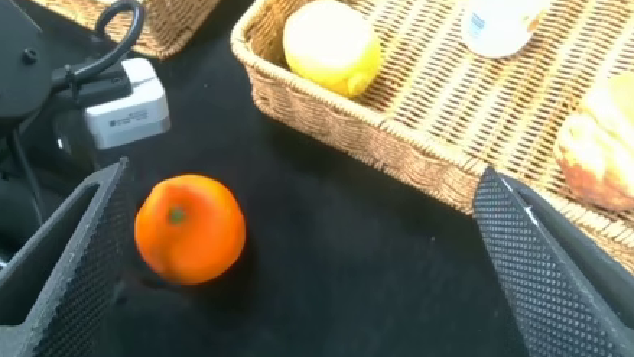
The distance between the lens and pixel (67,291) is 8.1cm.
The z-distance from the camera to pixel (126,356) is 31.2cm.
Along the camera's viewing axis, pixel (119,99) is 22.7cm out.
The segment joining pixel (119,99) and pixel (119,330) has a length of 18.1cm.
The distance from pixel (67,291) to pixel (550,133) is 34.1cm.
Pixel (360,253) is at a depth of 32.4cm.
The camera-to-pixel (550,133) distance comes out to 34.7cm.
